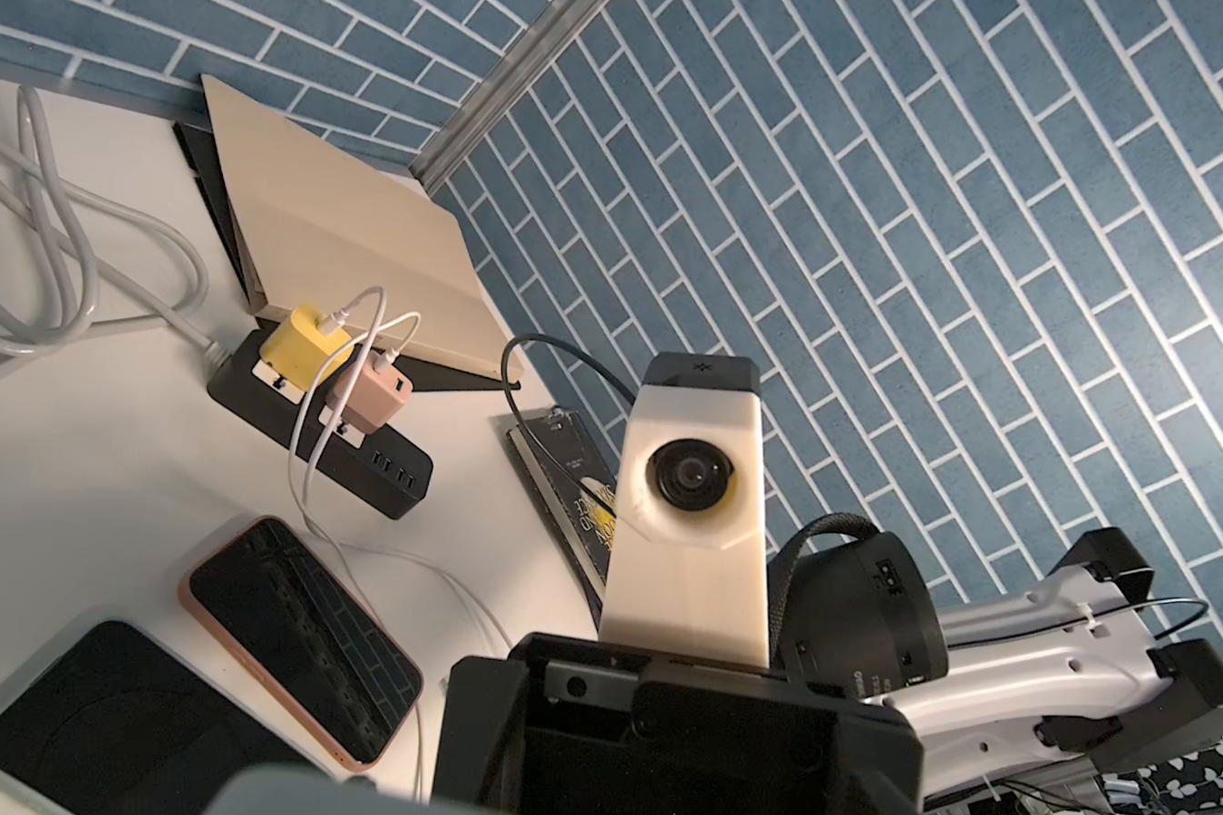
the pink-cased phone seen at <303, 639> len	0.145 m.
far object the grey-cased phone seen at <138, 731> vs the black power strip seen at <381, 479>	The black power strip.
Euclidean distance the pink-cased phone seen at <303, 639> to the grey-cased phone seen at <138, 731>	0.088 m.
